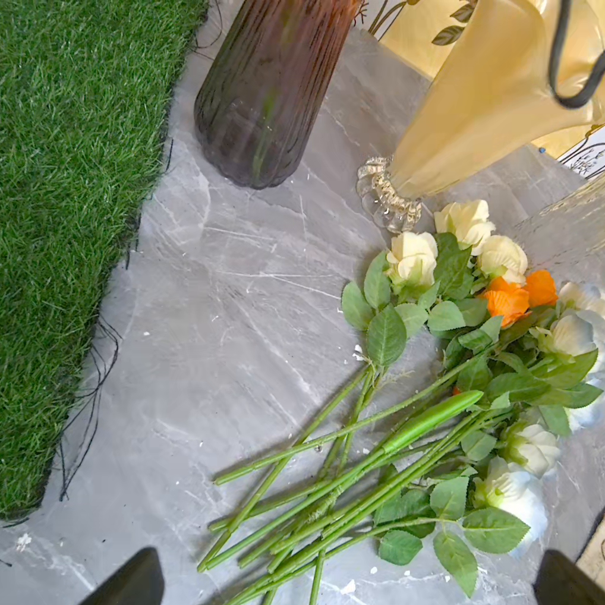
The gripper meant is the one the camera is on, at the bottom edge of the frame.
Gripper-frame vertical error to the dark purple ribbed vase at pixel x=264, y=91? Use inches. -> Up: 4 inches.
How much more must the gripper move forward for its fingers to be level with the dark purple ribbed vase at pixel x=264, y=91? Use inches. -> ~12 inches.
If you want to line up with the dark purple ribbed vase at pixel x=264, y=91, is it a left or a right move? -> Left.
